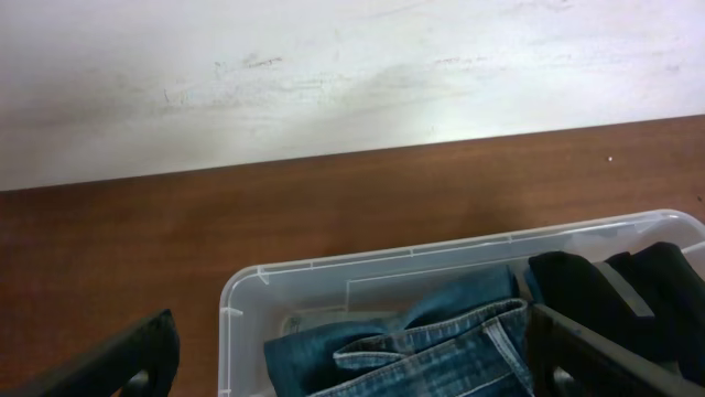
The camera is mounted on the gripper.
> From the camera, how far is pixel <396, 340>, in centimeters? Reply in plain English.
In camera coordinates, pixel <396, 340> has a depth of 28.4 centimeters.
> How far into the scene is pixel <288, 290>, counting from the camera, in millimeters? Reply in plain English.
In camera coordinates, pixel <288, 290> has a depth of 319 millimeters.
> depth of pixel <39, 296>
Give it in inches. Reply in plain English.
Along the camera's viewing axis, pixel <39, 296> is 17.1 inches out.
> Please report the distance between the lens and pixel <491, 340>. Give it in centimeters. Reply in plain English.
The estimated depth of pixel <491, 340> from the camera is 27.2 centimeters.
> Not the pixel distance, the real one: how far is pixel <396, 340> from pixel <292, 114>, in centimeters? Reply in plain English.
Measured point to point, pixel <396, 340> and pixel <292, 114> are 26.9 centimeters apart.
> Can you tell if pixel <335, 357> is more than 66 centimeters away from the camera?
No
